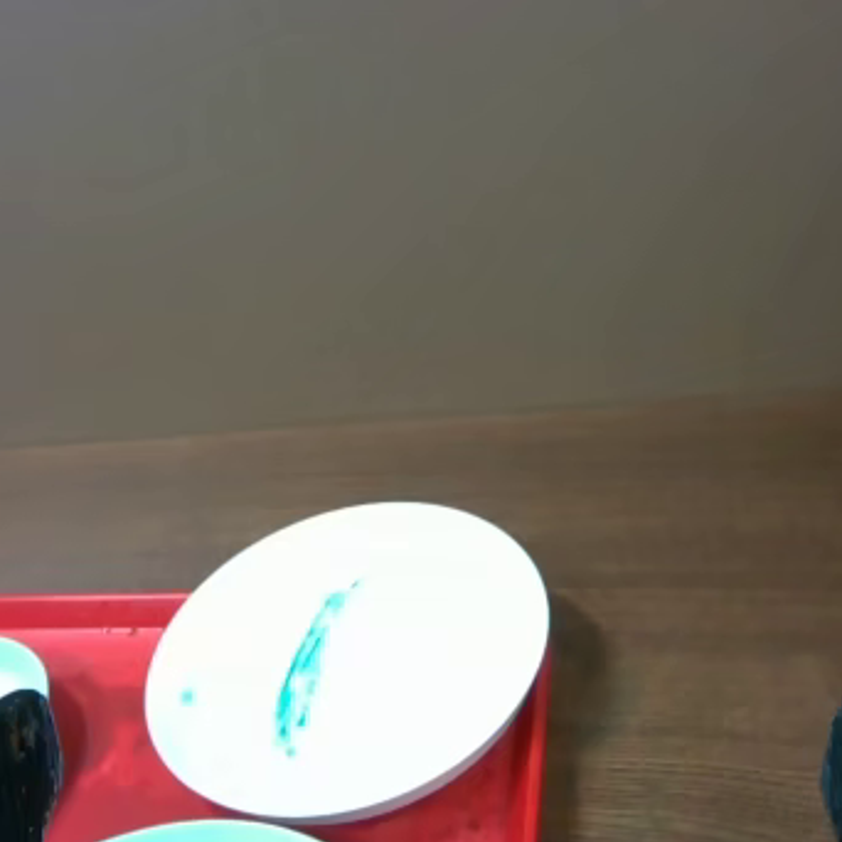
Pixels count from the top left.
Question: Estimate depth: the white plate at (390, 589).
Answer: I'd estimate 0.405 metres.

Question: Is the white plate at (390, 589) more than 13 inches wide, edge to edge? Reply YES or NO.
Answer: NO.

